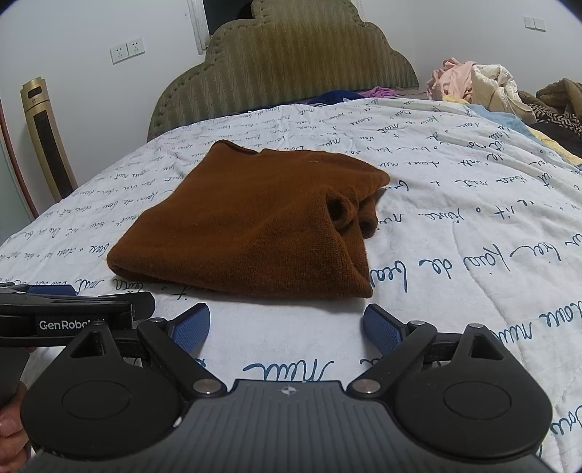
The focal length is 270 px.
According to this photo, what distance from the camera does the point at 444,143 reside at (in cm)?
34.3

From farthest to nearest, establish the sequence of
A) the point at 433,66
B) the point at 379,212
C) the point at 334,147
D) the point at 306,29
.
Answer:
the point at 433,66
the point at 306,29
the point at 334,147
the point at 379,212

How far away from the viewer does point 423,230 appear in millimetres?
195

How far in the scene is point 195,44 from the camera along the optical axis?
105.4 cm

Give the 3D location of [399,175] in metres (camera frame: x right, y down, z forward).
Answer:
(0.123, -0.075, 0.276)

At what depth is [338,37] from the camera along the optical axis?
4.422ft

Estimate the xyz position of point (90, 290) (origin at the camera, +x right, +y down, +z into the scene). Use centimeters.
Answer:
(-18.0, 4.2, 19.7)

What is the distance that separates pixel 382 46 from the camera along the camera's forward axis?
5.035ft

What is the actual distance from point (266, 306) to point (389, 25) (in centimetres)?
235.2

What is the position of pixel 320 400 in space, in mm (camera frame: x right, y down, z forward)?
(7, 35, 53)

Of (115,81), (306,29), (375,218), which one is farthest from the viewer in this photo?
(306,29)

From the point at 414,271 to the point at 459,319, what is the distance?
0.047 metres

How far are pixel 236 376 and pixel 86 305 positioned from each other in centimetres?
8.0

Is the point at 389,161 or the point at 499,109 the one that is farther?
the point at 499,109

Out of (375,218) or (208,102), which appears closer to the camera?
(375,218)

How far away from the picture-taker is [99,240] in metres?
0.279

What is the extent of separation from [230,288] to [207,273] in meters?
0.018

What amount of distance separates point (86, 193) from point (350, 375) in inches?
22.46

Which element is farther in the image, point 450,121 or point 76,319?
point 450,121

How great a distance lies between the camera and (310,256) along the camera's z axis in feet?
0.500

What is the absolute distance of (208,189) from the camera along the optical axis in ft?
0.812

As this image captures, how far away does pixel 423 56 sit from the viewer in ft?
5.421

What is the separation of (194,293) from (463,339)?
162 millimetres
